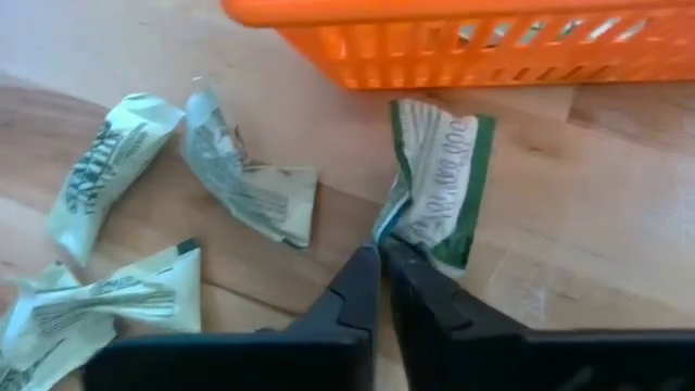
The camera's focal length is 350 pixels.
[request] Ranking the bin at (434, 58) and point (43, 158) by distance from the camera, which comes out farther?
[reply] point (43, 158)
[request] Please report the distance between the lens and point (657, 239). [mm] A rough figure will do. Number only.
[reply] 102
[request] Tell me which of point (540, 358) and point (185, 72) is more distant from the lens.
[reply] point (185, 72)
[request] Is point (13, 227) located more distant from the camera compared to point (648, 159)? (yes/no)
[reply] yes
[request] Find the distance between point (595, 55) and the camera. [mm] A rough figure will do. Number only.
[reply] 85
